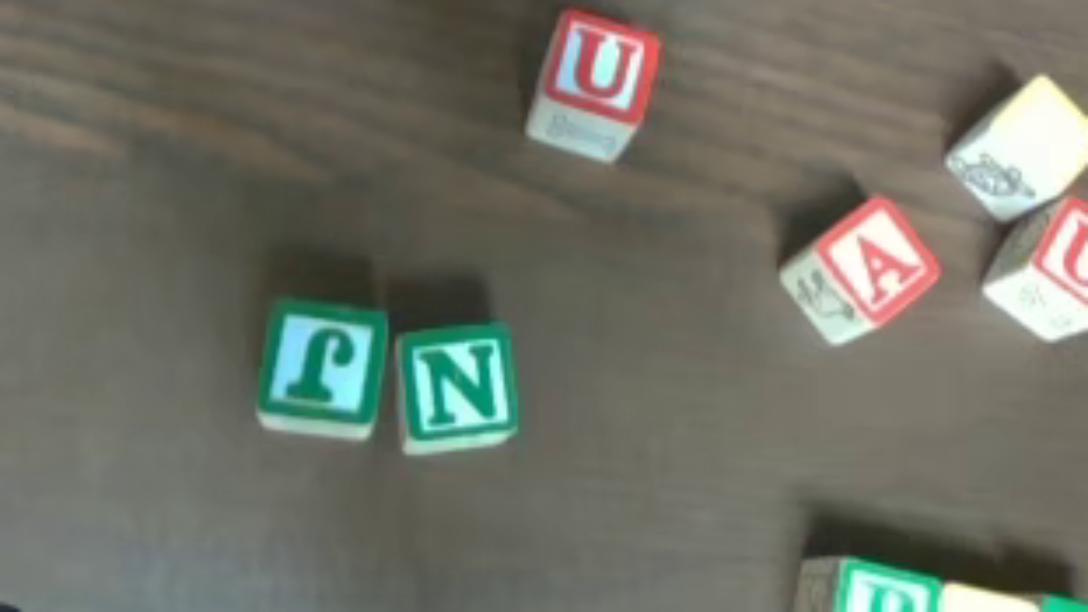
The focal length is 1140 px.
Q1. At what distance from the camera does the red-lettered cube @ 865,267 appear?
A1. 33.1 centimeters.

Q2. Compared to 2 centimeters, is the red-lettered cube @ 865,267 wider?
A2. Yes.

